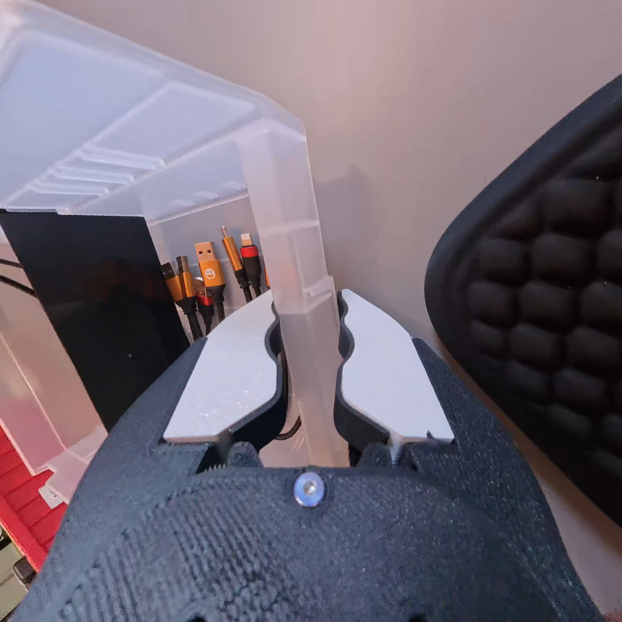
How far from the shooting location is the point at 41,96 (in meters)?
0.063

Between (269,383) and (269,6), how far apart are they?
0.162 m

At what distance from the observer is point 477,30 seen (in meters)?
0.090

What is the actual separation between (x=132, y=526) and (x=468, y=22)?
0.167 metres

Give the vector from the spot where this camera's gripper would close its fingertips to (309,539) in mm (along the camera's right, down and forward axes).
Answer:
(0, 47, -101)

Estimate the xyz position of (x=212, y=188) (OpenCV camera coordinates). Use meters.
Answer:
(-0.053, -0.066, 0.140)

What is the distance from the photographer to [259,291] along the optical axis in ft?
0.549

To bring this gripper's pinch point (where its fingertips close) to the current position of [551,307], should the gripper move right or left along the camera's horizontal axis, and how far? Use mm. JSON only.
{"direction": "right", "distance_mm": 83}

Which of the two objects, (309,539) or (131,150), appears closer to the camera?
(309,539)

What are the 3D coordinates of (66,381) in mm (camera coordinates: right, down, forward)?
(-273, 79, 291)

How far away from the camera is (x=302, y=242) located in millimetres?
104

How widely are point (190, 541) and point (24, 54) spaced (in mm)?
98

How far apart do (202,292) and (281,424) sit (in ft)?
0.459

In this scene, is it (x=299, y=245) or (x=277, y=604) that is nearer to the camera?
(x=277, y=604)

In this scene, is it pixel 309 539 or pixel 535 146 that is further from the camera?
pixel 535 146

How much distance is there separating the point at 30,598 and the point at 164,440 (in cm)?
2.7

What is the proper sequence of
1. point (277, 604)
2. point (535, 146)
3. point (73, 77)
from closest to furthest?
point (277, 604) < point (73, 77) < point (535, 146)

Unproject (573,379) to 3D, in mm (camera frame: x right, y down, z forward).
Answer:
(95, 25, 94)

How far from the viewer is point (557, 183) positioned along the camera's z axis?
8.0 cm

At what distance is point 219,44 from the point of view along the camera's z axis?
13.2 centimetres

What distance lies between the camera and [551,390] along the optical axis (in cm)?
9.9

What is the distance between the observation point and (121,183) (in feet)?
0.396

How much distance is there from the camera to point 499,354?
0.103m

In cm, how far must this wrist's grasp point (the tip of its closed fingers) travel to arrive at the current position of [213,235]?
8.3

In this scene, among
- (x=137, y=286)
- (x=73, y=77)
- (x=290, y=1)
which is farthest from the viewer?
(x=137, y=286)

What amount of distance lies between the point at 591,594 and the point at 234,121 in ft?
0.917

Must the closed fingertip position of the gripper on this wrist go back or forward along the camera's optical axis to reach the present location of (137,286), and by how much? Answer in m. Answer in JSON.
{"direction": "forward", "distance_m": 0.041}
